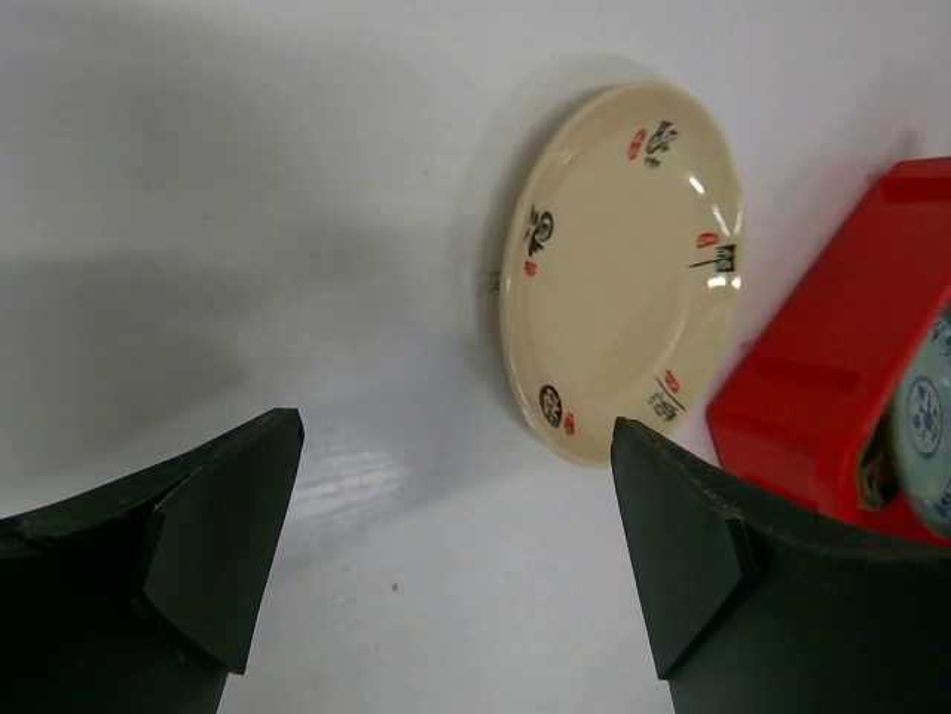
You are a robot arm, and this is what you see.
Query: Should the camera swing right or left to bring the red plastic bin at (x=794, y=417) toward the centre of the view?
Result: right
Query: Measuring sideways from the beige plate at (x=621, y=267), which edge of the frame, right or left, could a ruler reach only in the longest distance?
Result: left
